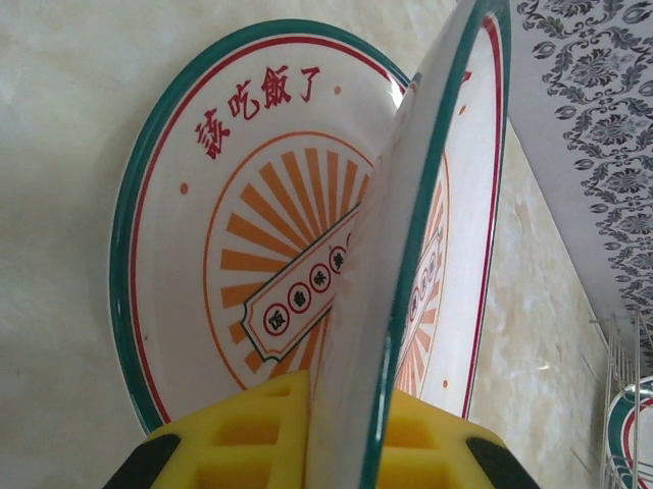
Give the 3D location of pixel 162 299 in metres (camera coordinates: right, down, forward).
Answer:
(-0.050, 0.016, 0.128)

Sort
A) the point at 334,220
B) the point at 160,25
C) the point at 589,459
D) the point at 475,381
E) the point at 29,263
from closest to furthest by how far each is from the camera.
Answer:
the point at 29,263 < the point at 160,25 < the point at 334,220 < the point at 475,381 < the point at 589,459

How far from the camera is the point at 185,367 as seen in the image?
0.428 feet

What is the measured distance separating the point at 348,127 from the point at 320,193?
0.120ft

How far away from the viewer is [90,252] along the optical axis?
0.12 metres

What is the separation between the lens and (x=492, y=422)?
29.2cm

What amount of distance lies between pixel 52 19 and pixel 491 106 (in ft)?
0.48

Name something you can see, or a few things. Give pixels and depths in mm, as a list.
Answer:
- tilted round plate [413,255]: 57 mm

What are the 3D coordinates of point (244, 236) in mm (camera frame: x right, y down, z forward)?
(-28, -4, 149)

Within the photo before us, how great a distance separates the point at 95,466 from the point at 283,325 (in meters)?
0.07

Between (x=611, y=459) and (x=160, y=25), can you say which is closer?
(x=160, y=25)

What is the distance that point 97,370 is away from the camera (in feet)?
0.39

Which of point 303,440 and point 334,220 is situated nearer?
point 303,440

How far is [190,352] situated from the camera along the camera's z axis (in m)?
0.13

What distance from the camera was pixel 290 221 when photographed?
163 mm

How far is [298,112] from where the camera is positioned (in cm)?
16.8

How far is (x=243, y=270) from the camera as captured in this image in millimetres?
148
